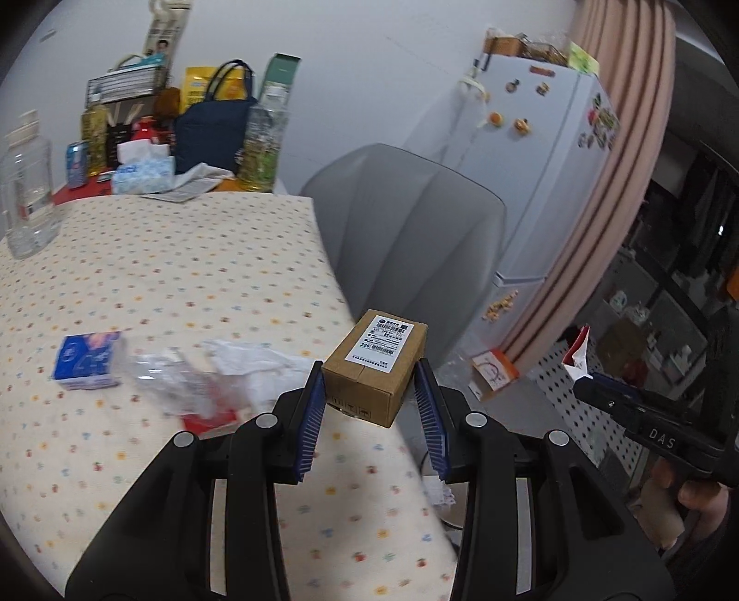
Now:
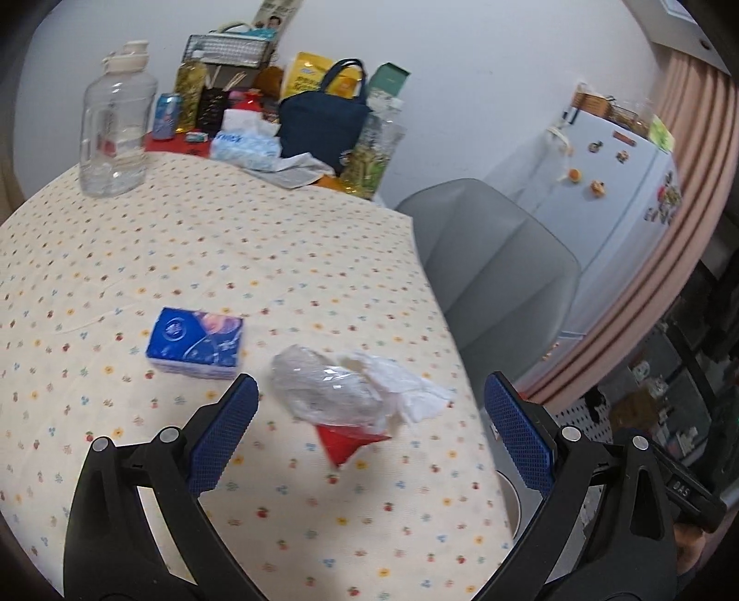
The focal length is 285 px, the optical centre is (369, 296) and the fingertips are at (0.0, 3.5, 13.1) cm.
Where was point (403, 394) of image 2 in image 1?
[251, 376]
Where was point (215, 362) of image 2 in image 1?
[94, 373]
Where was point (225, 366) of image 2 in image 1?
[100, 374]
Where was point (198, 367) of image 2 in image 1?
[85, 380]
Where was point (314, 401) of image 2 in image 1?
[160, 395]
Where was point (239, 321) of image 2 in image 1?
[116, 334]
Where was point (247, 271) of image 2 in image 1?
[133, 289]
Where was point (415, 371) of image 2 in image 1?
[289, 350]
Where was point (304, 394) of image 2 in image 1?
[151, 390]
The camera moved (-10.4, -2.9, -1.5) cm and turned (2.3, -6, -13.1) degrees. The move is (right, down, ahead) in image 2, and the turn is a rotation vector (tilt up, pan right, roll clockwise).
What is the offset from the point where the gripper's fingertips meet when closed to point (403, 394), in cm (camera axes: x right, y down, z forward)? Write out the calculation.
In image 1: (251, 376)
Lens distortion: too large to triangulate
Depth ≈ 20.4 cm
Right of the camera ≈ 2.6 cm
Down from the camera ≈ 7.4 cm
From the fingertips = (right, down, depth) − fingertips = (2.6, 7.4, 20.4) − (0.0, 3.5, 13.1) = (2.6, 3.9, 7.3) cm
Between the fingers? no
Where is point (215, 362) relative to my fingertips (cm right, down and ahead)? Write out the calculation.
In image 1: (94, 373)
Lens distortion: too large to triangulate
Depth ≈ 17.3 cm
Right of the camera ≈ -10.7 cm
Down from the camera ≈ 4.6 cm
From the fingertips = (right, down, depth) − fingertips = (-10.7, 4.6, 17.3) − (0.0, 3.5, 13.1) = (-10.7, 1.1, 4.2) cm
Between the fingers? no
